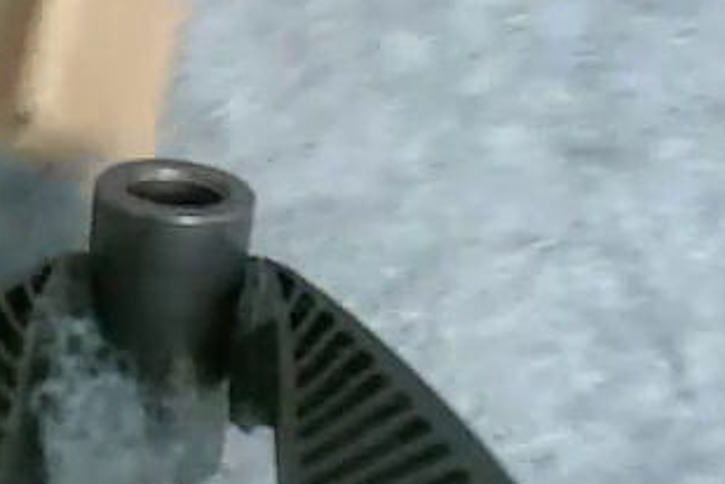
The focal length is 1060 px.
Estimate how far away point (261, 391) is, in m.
0.111
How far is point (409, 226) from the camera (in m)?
0.178
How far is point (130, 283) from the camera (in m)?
0.112
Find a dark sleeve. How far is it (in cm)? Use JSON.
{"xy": [172, 229], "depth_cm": 11.0}
